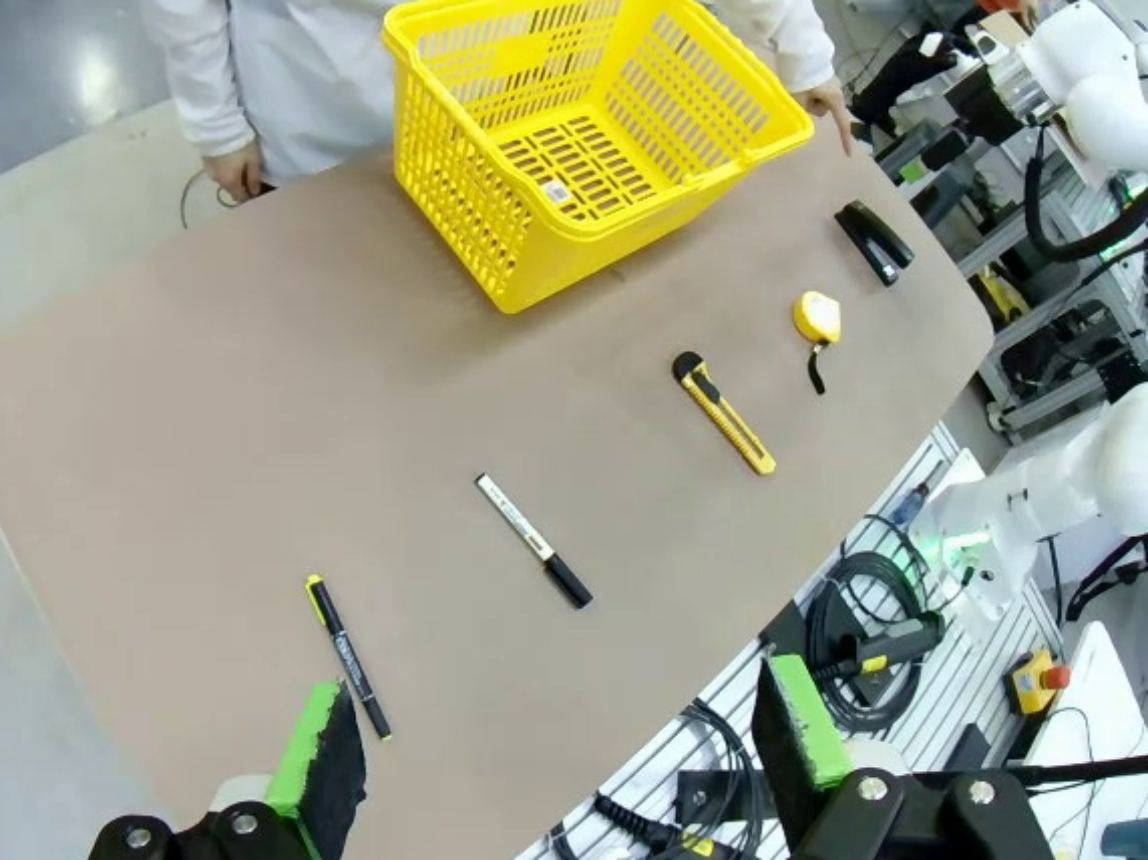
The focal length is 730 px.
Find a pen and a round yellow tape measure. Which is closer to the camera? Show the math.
Pen: pixel (555, 565), depth ≈ 58.8 cm
Round yellow tape measure: pixel (815, 312), depth ≈ 75.7 cm
Compare the depths: 58.8 < 75.7
Closer: pen
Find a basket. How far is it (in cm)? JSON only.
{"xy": [578, 113], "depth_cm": 76.8}
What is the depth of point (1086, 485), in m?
0.695
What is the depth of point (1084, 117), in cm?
52.0
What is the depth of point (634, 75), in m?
0.716
